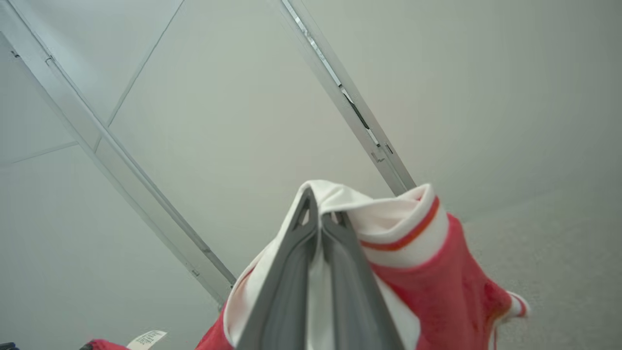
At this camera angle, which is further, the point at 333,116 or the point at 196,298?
the point at 196,298

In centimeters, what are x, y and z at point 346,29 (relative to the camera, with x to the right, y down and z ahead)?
(9.9, -39.9, 65.8)

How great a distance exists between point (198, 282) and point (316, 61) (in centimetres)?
111.9

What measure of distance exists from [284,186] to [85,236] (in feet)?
2.70

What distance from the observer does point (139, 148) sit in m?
1.11

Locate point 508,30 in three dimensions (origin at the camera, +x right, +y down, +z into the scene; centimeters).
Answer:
(45.7, -33.0, 53.2)

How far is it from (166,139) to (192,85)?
0.977 feet

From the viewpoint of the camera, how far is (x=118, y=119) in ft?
3.59

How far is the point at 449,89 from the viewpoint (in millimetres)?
619

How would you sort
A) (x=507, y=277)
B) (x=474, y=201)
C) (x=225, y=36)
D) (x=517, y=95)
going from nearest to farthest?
1. (x=507, y=277)
2. (x=517, y=95)
3. (x=474, y=201)
4. (x=225, y=36)

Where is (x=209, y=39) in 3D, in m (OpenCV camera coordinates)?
(-0.338, -0.450, 0.796)

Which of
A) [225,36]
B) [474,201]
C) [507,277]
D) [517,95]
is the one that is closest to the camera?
[507,277]

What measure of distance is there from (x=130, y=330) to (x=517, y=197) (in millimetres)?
1418

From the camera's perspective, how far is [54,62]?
3.319 ft

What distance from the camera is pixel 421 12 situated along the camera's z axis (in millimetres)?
583

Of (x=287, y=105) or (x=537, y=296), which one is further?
(x=287, y=105)

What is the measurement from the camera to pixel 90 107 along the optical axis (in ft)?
3.64

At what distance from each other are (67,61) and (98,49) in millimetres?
220

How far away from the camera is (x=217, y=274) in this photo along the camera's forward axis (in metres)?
1.22

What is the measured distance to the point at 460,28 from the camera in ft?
1.85

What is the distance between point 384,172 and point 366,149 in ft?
0.30

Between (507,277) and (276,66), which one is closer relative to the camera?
(507,277)

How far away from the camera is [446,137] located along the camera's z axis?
0.66 m
